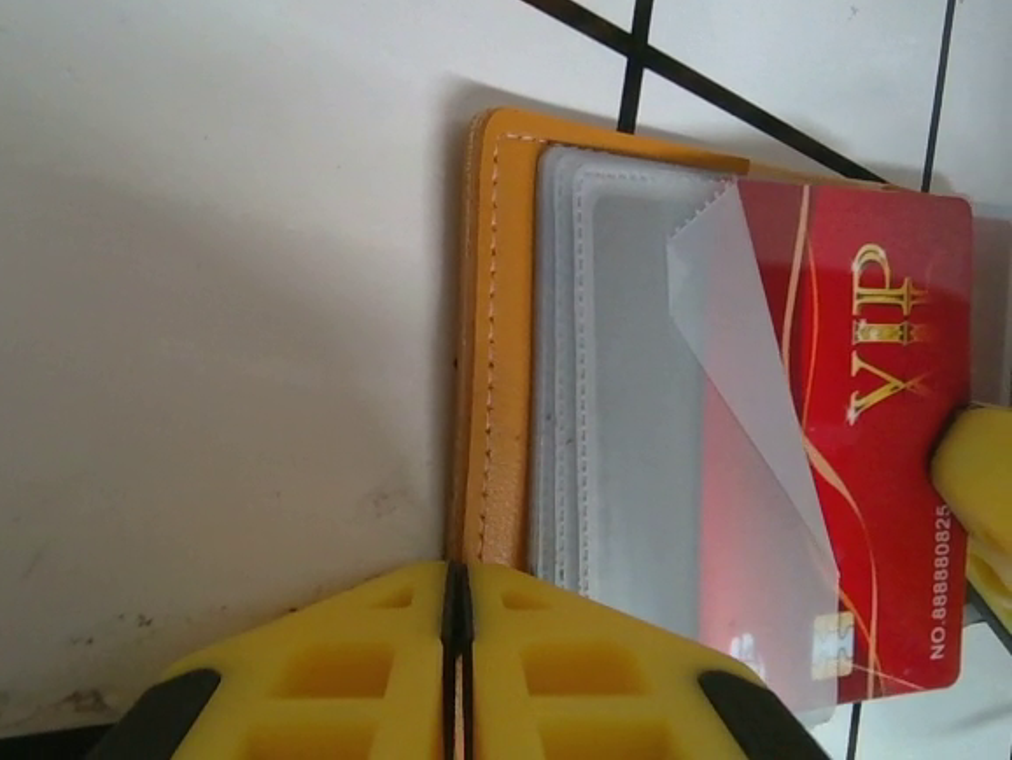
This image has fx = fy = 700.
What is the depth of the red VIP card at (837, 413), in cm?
11.7
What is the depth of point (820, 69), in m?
0.138
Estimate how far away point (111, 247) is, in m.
0.071
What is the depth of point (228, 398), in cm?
7.9
